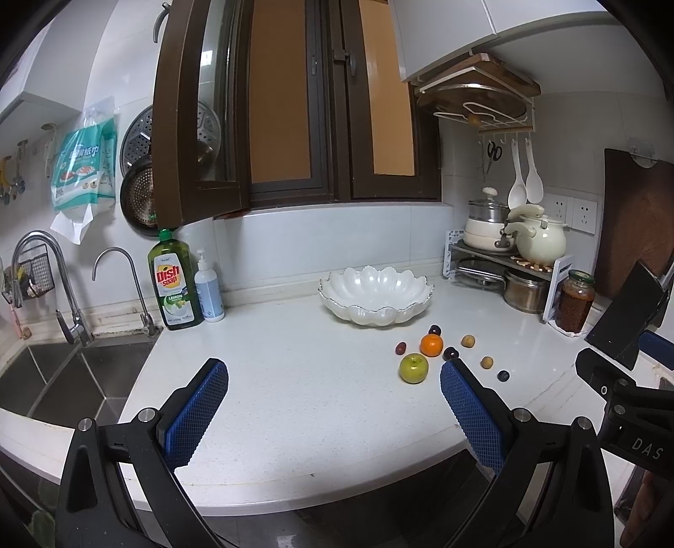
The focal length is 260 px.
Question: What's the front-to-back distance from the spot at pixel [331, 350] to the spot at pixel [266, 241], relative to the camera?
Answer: Roughly 19.1 centimetres farther from the camera.

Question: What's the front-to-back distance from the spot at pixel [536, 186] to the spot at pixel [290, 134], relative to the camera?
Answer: Roughly 21.7 centimetres farther from the camera.

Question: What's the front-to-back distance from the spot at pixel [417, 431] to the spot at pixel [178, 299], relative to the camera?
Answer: Roughly 25.6 centimetres farther from the camera.

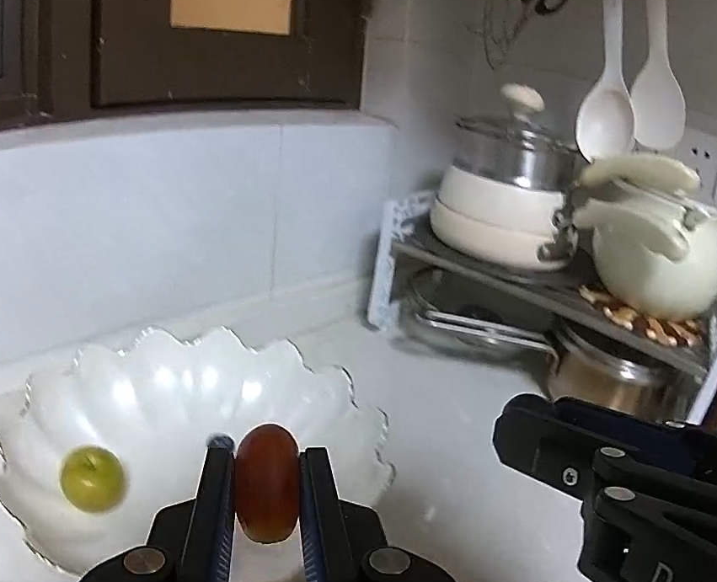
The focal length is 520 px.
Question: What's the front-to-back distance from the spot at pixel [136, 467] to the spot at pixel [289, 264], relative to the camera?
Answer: Roughly 22.1 centimetres farther from the camera.

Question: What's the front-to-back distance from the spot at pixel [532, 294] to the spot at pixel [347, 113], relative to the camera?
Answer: Roughly 13.0 centimetres farther from the camera.

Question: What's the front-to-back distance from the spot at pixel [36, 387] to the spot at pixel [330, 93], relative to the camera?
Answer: Roughly 28.2 centimetres farther from the camera.

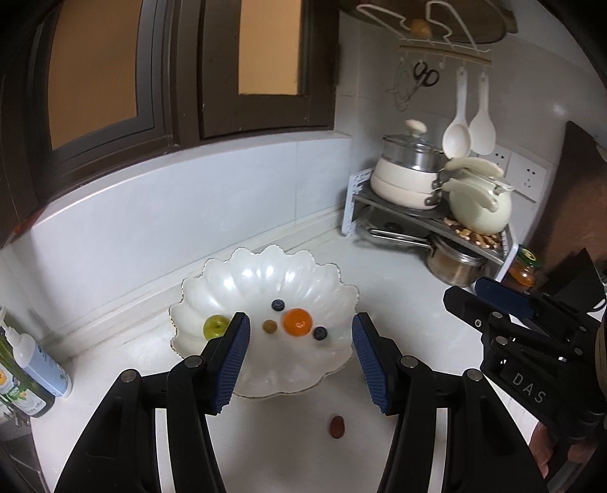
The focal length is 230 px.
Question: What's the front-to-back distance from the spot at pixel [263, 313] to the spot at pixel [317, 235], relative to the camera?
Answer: Roughly 21.2 centimetres farther from the camera.

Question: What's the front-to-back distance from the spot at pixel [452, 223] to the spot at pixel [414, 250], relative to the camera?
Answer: Roughly 14.8 centimetres farther from the camera.

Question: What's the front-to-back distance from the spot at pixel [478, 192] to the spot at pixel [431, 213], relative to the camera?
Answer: Roughly 13.0 centimetres farther from the camera.

